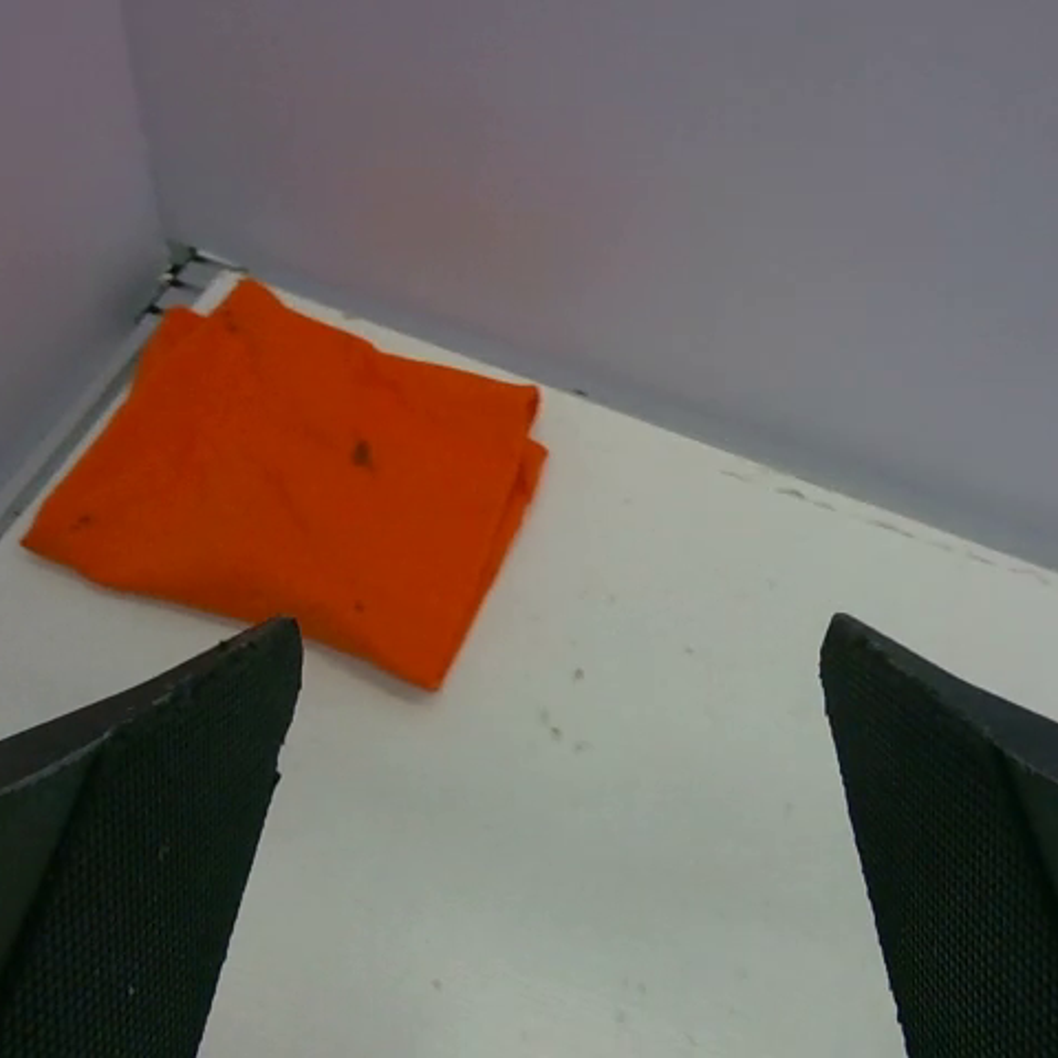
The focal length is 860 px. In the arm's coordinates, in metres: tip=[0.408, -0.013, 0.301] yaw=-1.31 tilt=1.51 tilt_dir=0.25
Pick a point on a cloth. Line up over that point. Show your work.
Cloth: pixel (322, 479)
Where the gripper would land: (422, 997)
Offset right in the image: about -0.088 m
Offset up in the image: about 0.249 m
Image right, in the arm's axes = (cos(yaw), sin(yaw)) = (cos(-1.31), sin(-1.31)) = (0.258, -0.966)
Image up, in the arm's axes = (-sin(yaw), cos(yaw)) = (0.966, 0.258)
Move = offset right * image right + offset up * image up = -0.088 * (0.258, -0.966) + 0.249 * (0.966, 0.258) = (0.218, 0.149) m
Target = tip + move = (0.408, -0.013) + (0.218, 0.149) = (0.626, 0.136) m
Length of the move = sqrt(0.218^2 + 0.149^2) = 0.264 m
Lined up already (within 0.02 m)? 0.264 >= 0.02, so no
